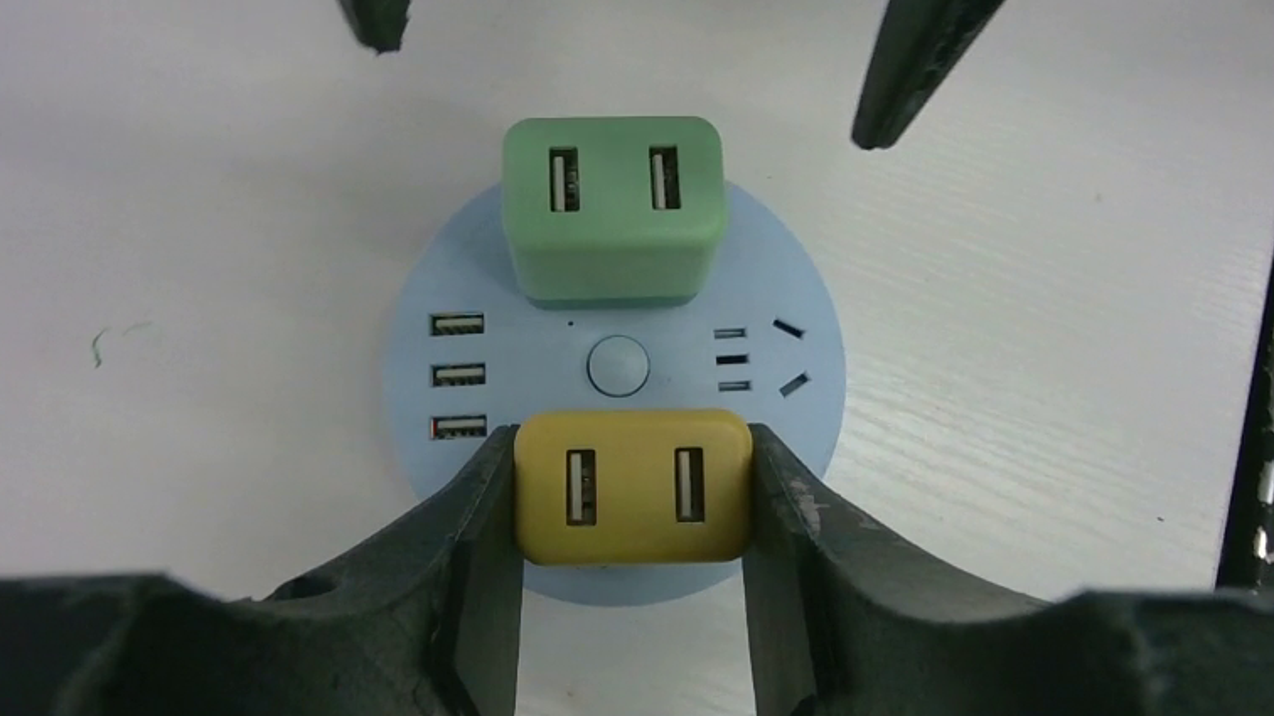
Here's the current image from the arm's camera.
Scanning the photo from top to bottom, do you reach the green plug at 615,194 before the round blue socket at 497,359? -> Yes
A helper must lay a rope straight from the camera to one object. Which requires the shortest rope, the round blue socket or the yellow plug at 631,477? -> The yellow plug
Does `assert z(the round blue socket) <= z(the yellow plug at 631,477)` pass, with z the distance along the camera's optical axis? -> No
